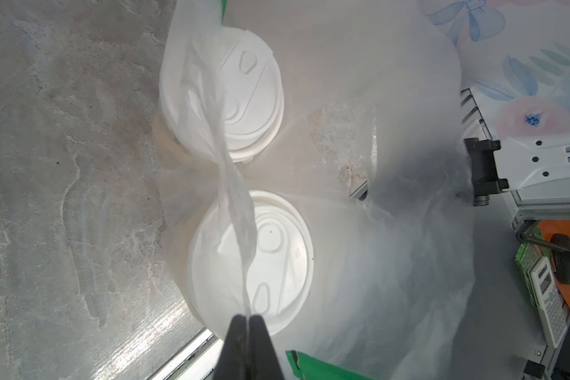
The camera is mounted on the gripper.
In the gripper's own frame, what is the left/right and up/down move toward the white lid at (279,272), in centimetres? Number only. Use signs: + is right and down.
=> [+1.7, +4.9]
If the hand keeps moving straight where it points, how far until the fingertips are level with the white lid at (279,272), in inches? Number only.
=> 2.7
